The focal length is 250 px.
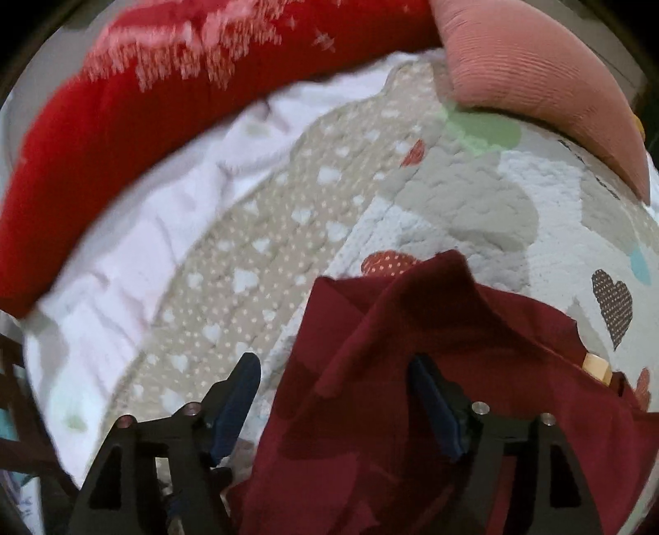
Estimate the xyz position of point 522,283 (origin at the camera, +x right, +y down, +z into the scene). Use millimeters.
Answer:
(132, -5, 139)

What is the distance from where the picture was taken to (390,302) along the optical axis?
110mm

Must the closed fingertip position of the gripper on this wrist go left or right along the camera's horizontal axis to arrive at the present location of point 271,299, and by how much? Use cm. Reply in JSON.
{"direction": "left", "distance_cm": 3.7}

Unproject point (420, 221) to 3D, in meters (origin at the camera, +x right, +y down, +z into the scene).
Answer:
(0.061, -0.047, 0.160)

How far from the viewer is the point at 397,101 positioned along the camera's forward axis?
0.645 ft

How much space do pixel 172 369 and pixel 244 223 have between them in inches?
4.45

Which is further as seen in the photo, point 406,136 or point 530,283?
point 406,136

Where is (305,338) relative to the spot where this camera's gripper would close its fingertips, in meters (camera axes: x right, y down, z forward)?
(-0.014, -0.012, 0.002)

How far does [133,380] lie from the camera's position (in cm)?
13.9

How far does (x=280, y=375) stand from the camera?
5.42 inches

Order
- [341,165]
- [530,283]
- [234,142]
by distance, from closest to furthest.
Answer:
[530,283], [341,165], [234,142]

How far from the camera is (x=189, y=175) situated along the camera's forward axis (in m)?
0.190

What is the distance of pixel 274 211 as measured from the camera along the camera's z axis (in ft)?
0.554

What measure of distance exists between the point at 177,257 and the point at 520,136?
13.04 inches

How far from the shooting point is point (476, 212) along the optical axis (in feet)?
0.518

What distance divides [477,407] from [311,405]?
7.6 centimetres

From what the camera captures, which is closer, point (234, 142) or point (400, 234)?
point (400, 234)

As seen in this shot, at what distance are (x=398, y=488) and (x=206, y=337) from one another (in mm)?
143

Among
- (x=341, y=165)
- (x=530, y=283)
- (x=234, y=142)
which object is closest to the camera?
(x=530, y=283)

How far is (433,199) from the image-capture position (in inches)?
6.45

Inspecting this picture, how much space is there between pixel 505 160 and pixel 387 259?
157 millimetres

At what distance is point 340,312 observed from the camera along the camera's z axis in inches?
5.18

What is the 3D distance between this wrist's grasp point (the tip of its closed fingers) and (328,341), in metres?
0.011

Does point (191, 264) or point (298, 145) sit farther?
point (298, 145)

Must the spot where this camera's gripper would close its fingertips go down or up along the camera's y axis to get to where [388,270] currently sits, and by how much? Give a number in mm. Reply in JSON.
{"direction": "up", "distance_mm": 49}

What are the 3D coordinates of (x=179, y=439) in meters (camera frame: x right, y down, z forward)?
(-0.045, 0.045, 0.057)
